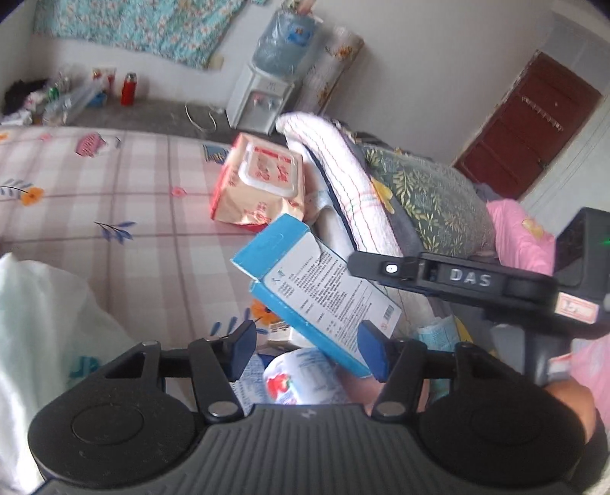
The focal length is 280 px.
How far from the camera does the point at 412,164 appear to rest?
1.638 feet

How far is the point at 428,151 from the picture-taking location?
2.41 m

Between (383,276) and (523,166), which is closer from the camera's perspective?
(383,276)

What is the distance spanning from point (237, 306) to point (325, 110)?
1901 mm

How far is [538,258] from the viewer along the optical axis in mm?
451

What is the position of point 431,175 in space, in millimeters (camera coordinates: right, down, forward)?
(238, -168, 505)

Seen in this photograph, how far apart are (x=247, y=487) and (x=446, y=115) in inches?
108.43

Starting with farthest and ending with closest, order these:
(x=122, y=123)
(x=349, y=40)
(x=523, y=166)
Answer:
(x=523, y=166), (x=349, y=40), (x=122, y=123)

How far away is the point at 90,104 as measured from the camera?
1022 millimetres

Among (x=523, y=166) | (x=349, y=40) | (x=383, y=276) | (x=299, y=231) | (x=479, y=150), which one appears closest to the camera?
(x=383, y=276)

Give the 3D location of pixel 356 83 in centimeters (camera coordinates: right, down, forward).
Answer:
(33.4, -123.7, 169.2)

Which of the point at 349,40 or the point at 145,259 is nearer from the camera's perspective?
the point at 145,259

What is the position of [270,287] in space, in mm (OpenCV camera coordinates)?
(-26, 18, 198)

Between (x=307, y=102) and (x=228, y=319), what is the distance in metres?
1.70

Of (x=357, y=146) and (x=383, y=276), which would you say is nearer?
(x=383, y=276)

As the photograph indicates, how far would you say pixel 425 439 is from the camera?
0.159ft

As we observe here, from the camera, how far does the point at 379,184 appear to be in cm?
39.8

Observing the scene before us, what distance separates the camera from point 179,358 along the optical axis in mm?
87

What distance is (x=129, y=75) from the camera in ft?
3.63

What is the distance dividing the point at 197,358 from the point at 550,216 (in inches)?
104.58

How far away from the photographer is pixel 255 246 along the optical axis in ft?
0.69

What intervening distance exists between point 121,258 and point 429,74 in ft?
7.71

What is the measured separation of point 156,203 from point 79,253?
0.12m
